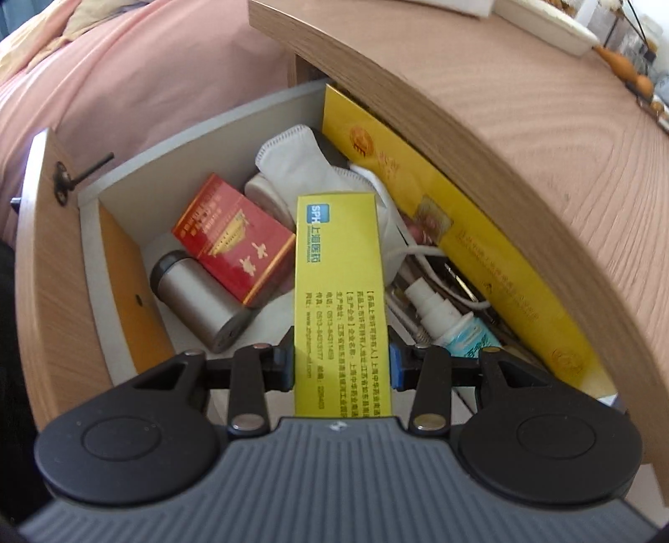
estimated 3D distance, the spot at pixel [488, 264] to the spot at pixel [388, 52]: 12.7 cm.
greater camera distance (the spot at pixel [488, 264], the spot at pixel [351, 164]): The spot at pixel [351, 164].
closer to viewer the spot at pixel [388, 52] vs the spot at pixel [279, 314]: The spot at pixel [388, 52].
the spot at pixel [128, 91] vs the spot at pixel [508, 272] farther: The spot at pixel [128, 91].
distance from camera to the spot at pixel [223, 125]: 18.5 cm.
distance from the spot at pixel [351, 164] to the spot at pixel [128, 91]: 22.2 cm.
